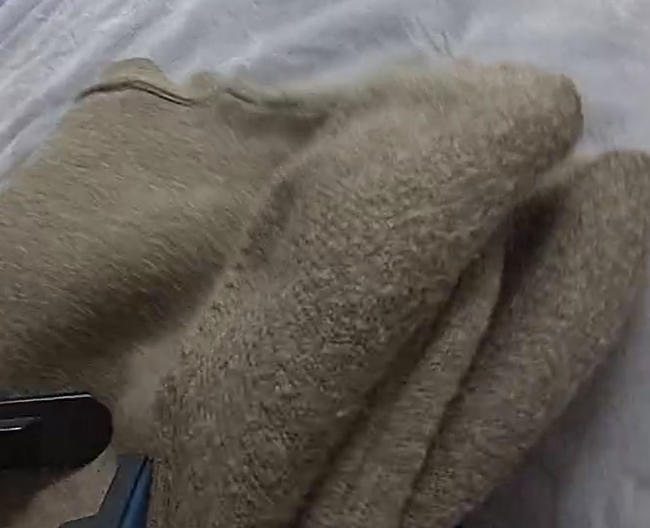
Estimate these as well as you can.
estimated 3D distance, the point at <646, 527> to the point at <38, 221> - 17.3 centimeters
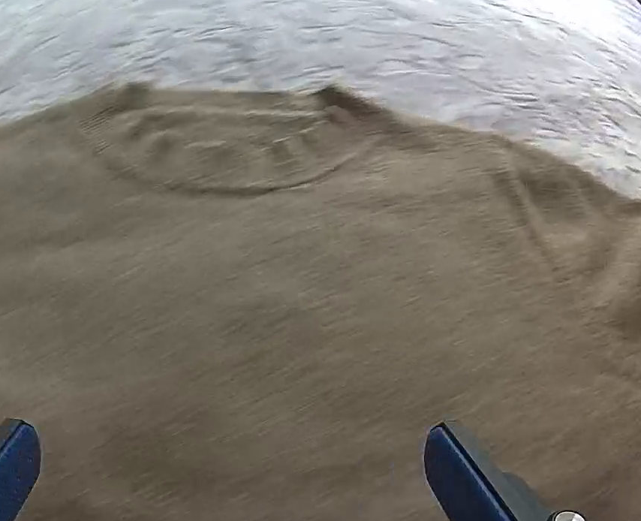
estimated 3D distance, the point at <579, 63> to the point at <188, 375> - 36.9 centimeters
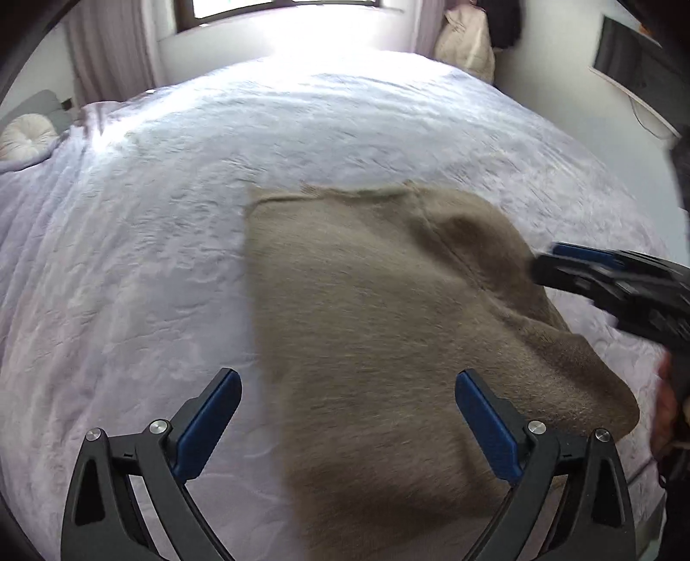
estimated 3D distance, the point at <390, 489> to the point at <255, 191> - 28.5 centimeters
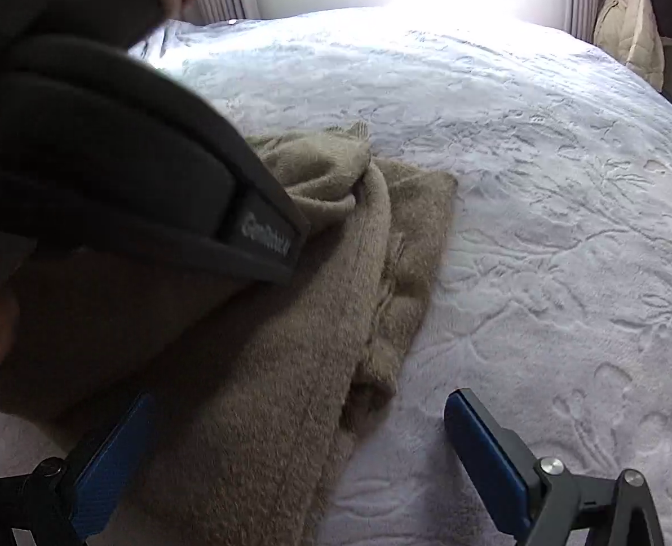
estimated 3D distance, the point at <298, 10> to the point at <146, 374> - 192.7 centimeters
